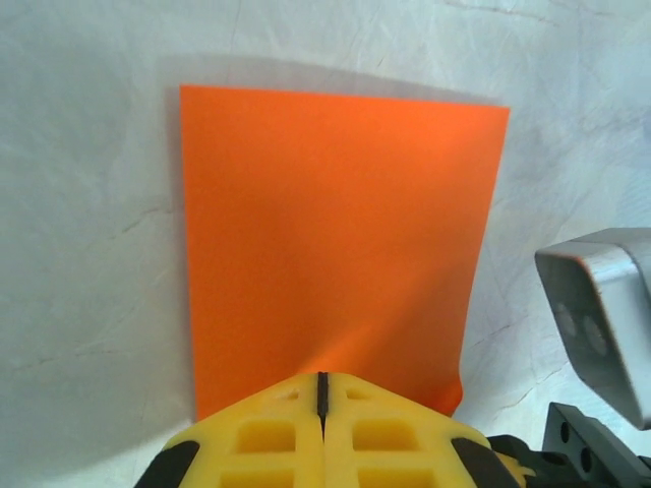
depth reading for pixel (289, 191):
0.09 m
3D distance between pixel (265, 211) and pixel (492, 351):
0.12 m
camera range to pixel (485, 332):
0.15 m
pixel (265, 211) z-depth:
0.09 m
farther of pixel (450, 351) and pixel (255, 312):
Pixel (450, 351)
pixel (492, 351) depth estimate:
0.16 m
